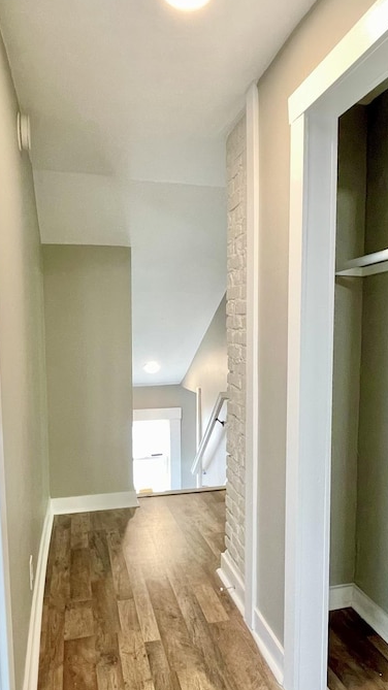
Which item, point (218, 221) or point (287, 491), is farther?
point (218, 221)

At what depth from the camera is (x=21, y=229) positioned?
2025 mm

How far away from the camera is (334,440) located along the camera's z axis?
2118 millimetres

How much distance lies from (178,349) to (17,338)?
3.97m

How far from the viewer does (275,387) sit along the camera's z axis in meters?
1.81

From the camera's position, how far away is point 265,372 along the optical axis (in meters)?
1.91

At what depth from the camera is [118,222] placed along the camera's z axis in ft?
11.0

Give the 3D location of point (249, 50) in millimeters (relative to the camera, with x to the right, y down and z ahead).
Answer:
(193, -1010, 1709)

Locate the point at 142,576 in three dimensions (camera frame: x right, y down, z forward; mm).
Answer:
(-283, 1289, 2501)

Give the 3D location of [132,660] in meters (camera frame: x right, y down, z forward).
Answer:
(-0.25, 1.31, 1.83)

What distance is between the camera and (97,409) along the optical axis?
3.57 m

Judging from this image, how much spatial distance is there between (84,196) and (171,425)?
176 inches

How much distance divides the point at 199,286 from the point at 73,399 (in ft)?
5.51

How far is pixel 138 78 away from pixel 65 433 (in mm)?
2457

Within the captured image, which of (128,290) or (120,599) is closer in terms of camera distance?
(120,599)

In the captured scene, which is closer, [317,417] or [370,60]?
[370,60]

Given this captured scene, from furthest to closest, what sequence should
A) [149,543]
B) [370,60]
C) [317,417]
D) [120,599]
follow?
[149,543] → [120,599] → [317,417] → [370,60]

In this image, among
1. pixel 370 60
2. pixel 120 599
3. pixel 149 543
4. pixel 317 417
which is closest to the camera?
pixel 370 60

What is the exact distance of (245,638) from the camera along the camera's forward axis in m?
1.95

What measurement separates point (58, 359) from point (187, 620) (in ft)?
6.71

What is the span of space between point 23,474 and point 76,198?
193 centimetres

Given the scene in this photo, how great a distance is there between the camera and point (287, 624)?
162cm

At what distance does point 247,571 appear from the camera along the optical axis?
2045mm
